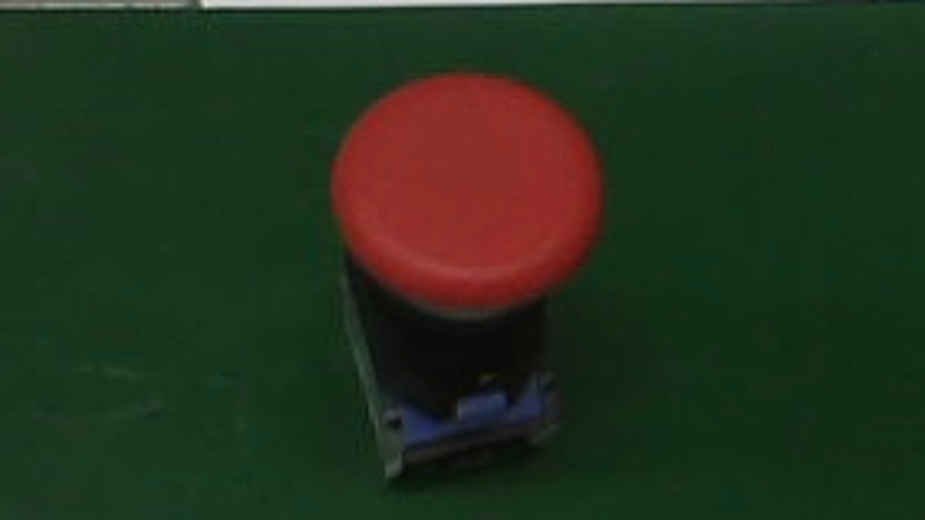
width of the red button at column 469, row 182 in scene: 38 millimetres
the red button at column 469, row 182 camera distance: 229 millimetres
